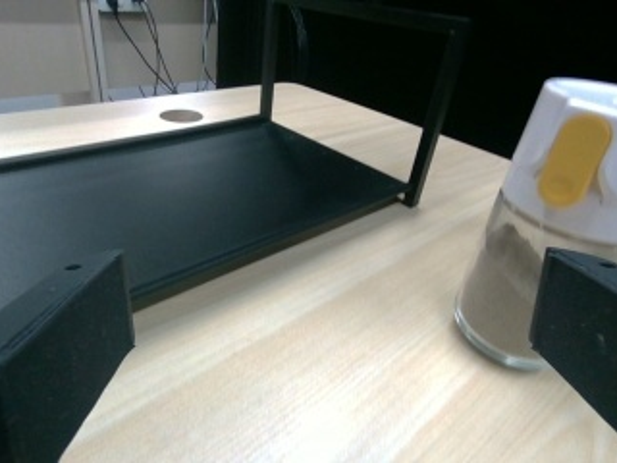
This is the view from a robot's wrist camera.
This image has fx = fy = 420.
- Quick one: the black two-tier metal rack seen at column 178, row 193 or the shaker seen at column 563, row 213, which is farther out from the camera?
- The black two-tier metal rack.
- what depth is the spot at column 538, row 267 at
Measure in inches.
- About 7.1 in.
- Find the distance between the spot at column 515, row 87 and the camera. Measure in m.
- About 0.913 m.
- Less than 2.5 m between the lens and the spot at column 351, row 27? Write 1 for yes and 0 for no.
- 1
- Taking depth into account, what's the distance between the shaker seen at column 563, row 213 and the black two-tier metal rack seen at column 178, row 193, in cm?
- About 23.9 cm.
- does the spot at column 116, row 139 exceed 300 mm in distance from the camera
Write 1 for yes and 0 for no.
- 1
